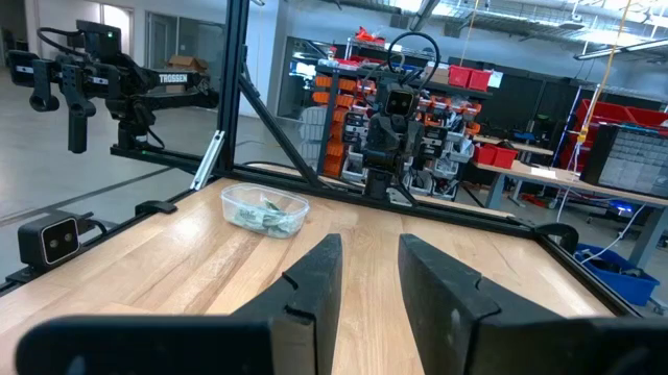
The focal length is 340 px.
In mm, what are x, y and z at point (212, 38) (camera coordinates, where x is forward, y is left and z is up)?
(4765, 1758, 2164)

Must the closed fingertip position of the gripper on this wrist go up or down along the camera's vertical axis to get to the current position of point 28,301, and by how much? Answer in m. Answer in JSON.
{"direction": "down", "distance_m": 0.088}

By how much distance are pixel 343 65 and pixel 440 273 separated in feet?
8.683

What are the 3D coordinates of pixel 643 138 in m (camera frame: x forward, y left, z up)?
(2.057, -1.894, 0.320)

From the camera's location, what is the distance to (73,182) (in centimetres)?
241.3

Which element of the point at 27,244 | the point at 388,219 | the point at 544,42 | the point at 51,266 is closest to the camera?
the point at 27,244

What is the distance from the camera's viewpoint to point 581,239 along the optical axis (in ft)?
10.371

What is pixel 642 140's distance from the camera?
6.757ft

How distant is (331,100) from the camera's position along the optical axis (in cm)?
261.3

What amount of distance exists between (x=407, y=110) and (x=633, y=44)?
201.68 inches

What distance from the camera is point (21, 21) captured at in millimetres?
4454

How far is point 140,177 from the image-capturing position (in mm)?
2797

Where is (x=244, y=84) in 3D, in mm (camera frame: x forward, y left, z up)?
(726, 197, 227)

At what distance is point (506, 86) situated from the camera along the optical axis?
434.1 centimetres

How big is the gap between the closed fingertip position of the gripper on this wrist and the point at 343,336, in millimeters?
275

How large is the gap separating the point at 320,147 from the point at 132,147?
1.965 meters

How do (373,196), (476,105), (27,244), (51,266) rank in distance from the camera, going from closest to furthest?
(27,244) → (51,266) → (373,196) → (476,105)

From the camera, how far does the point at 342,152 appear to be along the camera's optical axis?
267.1 centimetres

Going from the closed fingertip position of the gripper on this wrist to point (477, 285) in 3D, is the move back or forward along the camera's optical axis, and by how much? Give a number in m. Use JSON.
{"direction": "back", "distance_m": 0.039}

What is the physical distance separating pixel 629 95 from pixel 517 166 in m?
2.887

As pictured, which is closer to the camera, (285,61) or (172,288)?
(172,288)

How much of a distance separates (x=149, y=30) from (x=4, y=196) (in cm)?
364.5

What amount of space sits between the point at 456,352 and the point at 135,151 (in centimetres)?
89.6

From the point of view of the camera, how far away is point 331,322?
3.15 inches

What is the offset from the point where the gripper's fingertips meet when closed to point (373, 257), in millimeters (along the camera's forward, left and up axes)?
(422, -48, -89)

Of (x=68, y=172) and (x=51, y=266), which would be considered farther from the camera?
(x=68, y=172)
